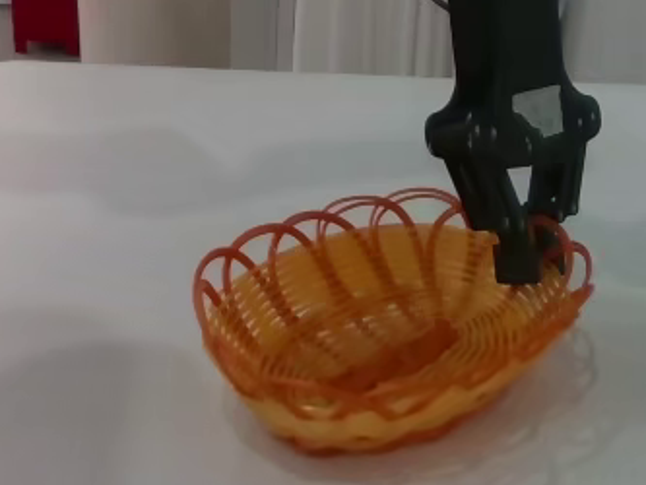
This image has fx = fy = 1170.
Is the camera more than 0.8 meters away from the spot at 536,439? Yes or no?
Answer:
No.
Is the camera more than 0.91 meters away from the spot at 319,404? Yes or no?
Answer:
No.
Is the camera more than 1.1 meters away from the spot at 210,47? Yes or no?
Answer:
Yes.
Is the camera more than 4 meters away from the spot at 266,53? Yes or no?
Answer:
No.
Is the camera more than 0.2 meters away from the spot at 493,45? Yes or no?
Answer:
Yes.
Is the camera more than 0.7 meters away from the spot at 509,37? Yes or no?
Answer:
No.
